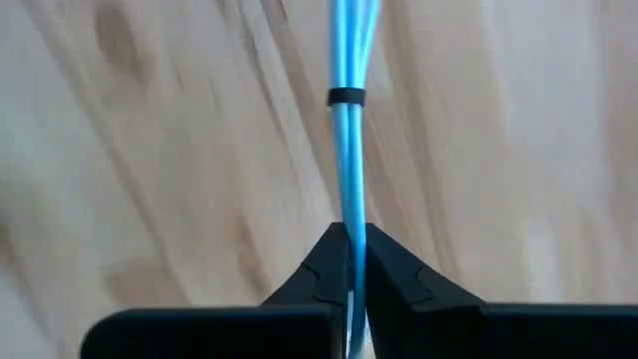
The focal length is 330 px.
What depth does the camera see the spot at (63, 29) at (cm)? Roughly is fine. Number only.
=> 15
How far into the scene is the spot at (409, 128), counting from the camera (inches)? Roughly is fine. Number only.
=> 6
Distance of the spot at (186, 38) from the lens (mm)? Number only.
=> 144
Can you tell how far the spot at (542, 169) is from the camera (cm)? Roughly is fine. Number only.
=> 15
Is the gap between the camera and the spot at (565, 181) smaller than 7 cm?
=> no
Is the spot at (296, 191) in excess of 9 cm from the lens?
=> yes
